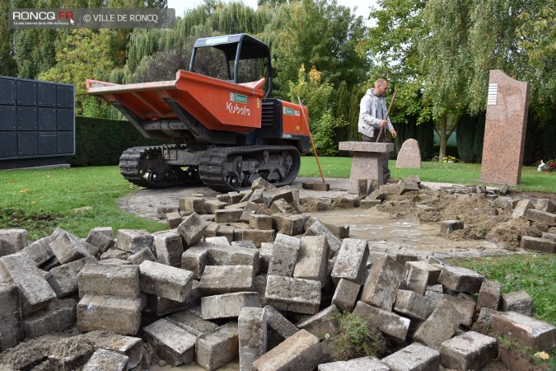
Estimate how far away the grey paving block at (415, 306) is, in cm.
292.4
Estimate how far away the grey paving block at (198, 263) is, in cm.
341.1
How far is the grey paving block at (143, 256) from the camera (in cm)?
334.6
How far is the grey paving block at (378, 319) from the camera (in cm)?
281.8
